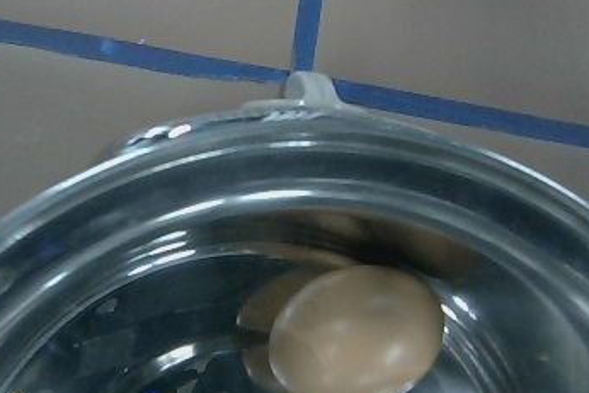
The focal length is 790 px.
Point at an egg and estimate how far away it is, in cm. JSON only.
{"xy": [356, 334], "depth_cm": 23.1}
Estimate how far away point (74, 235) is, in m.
0.175
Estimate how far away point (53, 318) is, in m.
0.202
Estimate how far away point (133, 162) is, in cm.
17.4
